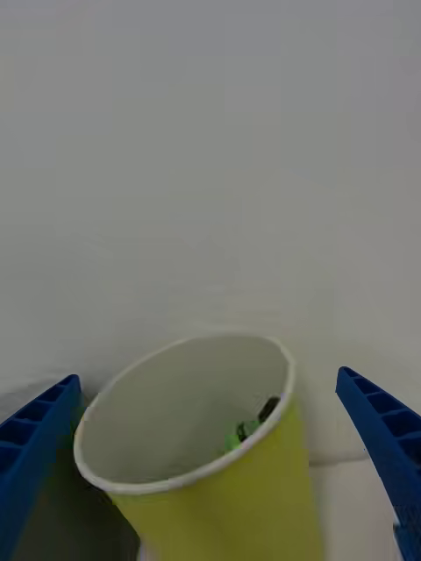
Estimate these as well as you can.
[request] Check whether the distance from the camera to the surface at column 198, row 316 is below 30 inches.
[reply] yep
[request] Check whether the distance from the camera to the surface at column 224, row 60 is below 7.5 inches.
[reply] nope
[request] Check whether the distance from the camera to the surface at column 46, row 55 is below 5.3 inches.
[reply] nope
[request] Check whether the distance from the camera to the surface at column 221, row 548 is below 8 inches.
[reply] nope
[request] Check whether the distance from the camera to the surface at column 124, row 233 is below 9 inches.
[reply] nope
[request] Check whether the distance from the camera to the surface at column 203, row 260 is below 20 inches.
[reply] yep
